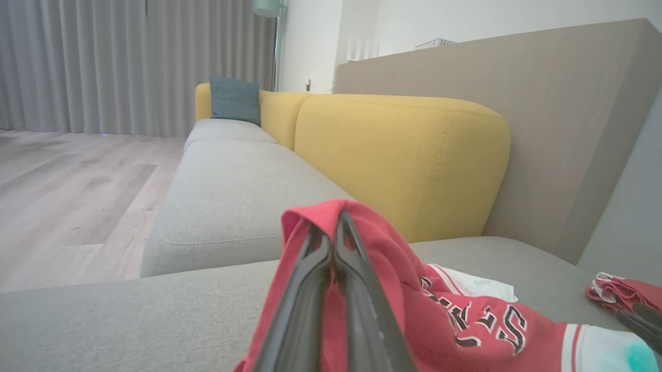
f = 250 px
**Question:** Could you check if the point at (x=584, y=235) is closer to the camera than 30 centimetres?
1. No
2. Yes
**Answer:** 1. No

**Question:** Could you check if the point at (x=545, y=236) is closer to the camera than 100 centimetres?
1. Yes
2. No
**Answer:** 1. Yes

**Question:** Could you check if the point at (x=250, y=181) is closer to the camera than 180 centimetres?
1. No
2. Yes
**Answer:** 2. Yes

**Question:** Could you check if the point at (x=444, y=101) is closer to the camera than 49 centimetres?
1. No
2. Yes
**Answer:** 1. No

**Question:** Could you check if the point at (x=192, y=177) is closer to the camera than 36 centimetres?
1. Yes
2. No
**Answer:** 2. No

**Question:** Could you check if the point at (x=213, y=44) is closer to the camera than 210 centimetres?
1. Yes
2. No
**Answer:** 2. No

